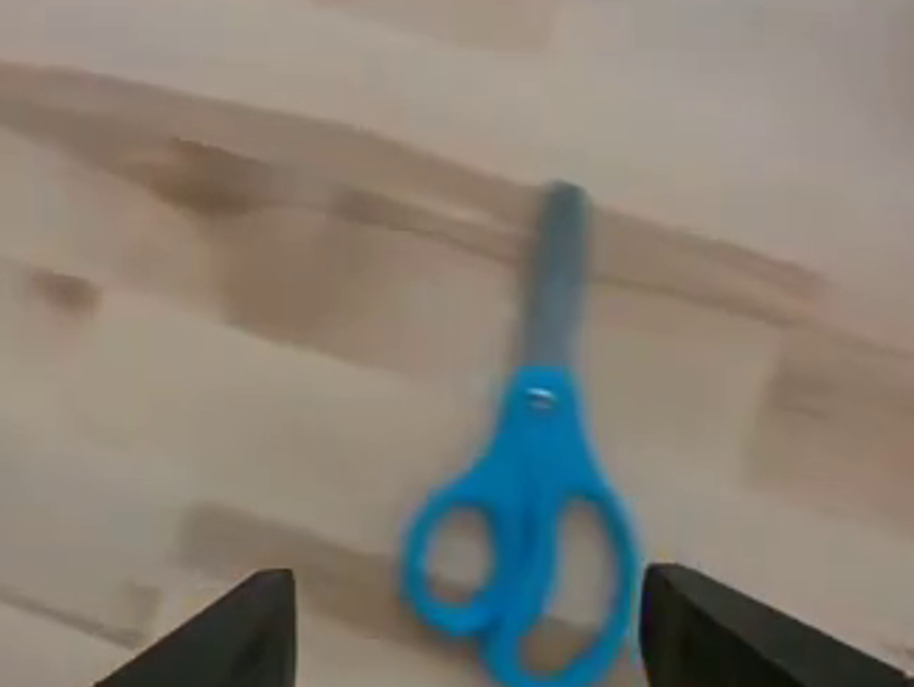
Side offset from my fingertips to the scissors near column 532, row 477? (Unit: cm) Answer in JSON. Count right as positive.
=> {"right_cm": 2.3}
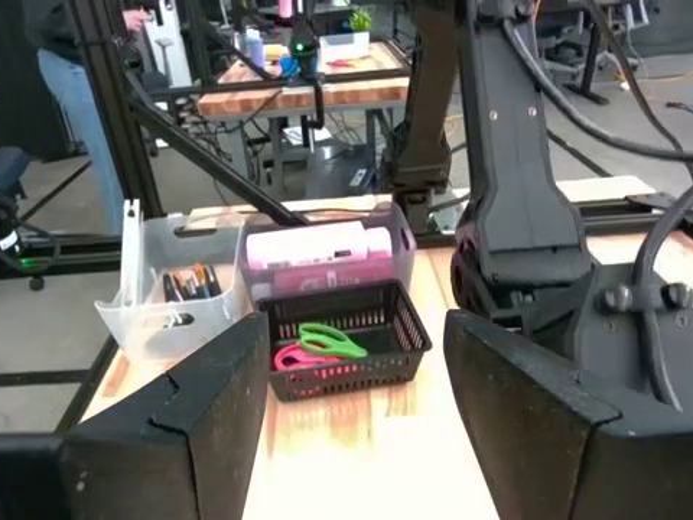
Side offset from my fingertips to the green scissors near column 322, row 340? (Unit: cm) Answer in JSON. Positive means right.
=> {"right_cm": -1.1}
